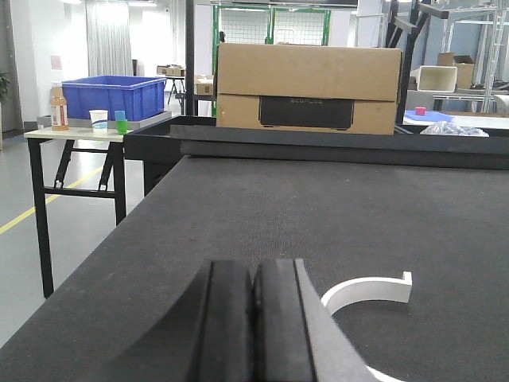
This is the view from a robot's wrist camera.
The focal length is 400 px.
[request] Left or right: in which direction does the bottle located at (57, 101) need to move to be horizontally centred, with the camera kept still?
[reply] Right
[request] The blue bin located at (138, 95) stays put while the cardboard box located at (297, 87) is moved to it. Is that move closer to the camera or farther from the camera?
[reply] Farther
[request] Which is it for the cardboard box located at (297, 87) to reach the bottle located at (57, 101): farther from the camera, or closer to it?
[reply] Farther
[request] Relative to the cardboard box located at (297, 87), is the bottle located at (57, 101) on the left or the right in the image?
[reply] Left
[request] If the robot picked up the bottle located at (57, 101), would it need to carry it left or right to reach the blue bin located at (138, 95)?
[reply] Right
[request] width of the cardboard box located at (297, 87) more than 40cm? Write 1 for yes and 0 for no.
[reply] 0
